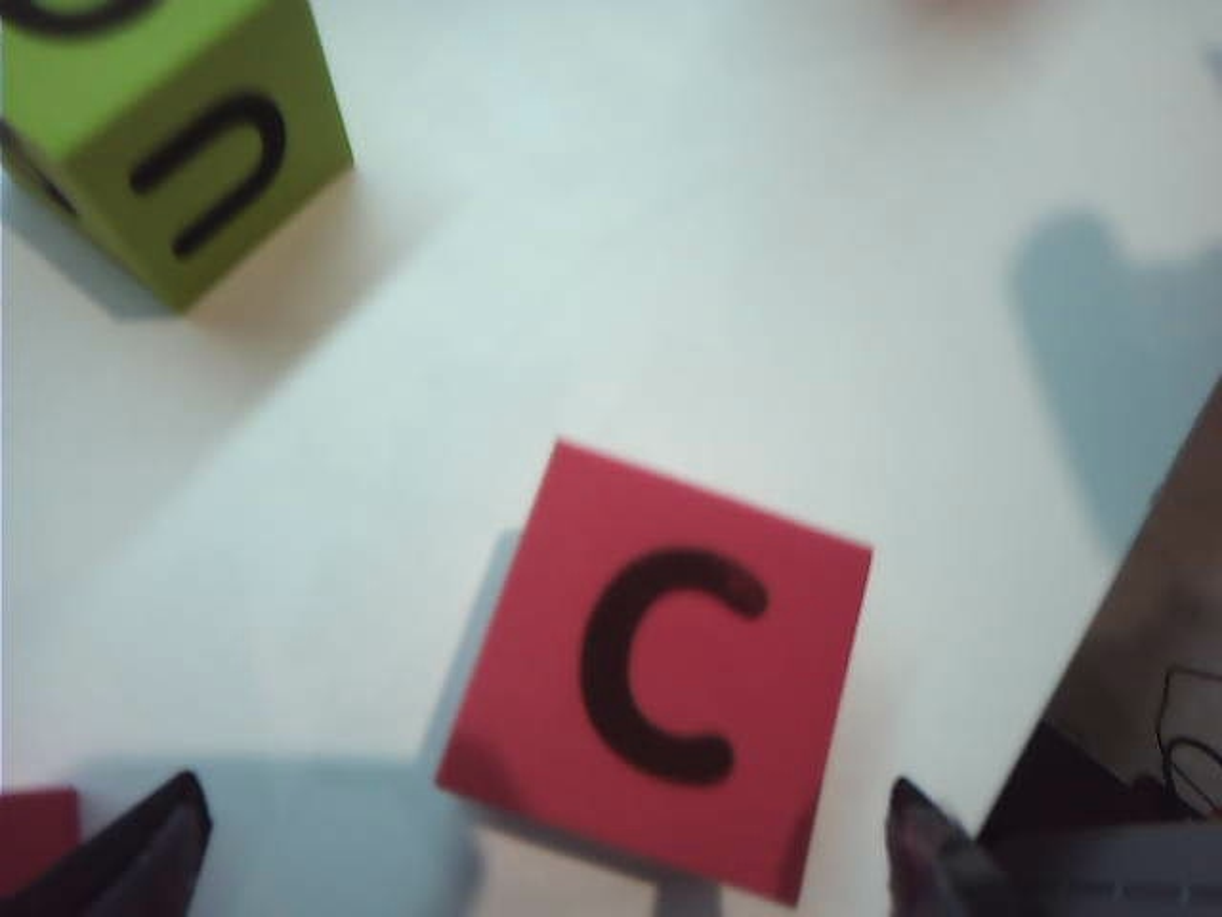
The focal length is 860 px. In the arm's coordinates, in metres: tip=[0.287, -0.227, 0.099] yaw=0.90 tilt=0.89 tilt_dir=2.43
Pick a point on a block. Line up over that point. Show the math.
Block: pixel (652, 702)
Spot straight below the gripper: (547, 809)
Offset right in the image ≈ 0.013 m
Offset up in the image ≈ 0.014 m
Image right, in the arm's axes = (cos(yaw), sin(yaw)) = (cos(0.90), sin(0.90)) = (0.622, 0.783)
Image up, in the arm's axes = (-sin(yaw), cos(yaw)) = (-0.783, 0.622)
Move = offset right × image right + offset up × image up = 0.013 × (0.622, 0.783) + 0.014 × (-0.783, 0.622) = (-0.003, 0.019) m
Goal = tip + move = (0.287, -0.227) + (-0.003, 0.019) = (0.284, -0.208) m
Distance to move = √((-0.003)² + 0.019²) = 0.019 m
Lined up before the move (within 0.02 m)? 0.019 < 0.02, so yes
